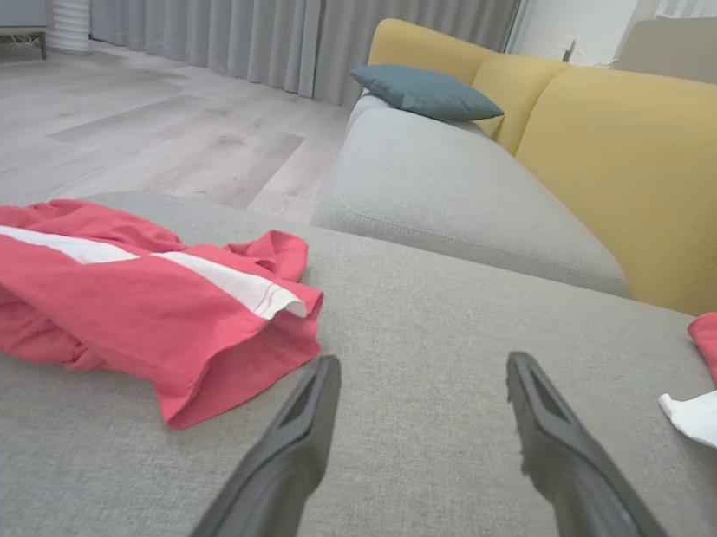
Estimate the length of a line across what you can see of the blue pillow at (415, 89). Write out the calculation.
Actual size ≈ 65.1 cm
Endpoints: (351, 72), (503, 113)
Apparent size = sqrt((503 - 351)^2 + (113 - 72)^2) = 157 px
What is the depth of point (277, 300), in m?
0.223
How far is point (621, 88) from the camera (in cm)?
102.3
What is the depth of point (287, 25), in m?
3.090
